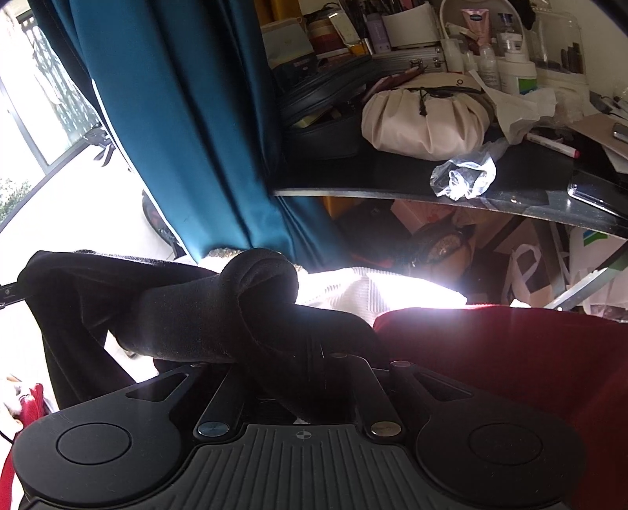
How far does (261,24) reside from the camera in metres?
0.432

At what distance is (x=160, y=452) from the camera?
0.150 ft

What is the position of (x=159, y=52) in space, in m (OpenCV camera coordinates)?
(-0.189, -0.297, 0.273)

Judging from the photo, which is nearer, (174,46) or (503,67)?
(174,46)

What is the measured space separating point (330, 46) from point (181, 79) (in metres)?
0.388

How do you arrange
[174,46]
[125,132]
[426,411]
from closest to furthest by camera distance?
[426,411]
[174,46]
[125,132]

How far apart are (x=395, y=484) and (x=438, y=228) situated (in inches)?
29.69

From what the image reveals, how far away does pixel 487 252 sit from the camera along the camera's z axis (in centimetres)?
83.3

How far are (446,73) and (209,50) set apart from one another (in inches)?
15.24

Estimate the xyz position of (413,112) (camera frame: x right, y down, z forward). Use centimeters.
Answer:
(15.6, -22.6, 34.4)

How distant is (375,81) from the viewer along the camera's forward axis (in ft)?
1.496

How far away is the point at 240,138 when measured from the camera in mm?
426

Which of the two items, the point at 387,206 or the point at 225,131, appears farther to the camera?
the point at 387,206

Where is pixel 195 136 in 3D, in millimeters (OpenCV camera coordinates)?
(-159, -207, 387)

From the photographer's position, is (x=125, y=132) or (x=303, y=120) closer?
(x=125, y=132)

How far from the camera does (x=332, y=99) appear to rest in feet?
1.360

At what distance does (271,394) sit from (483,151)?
15.22 inches

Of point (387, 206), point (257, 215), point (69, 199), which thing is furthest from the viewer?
point (69, 199)

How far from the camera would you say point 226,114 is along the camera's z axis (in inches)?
15.40

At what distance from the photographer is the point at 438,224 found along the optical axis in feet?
2.323

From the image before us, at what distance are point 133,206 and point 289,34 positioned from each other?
4.909ft

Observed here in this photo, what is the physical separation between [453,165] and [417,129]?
0.087m

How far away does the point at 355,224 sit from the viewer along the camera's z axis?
0.756 meters
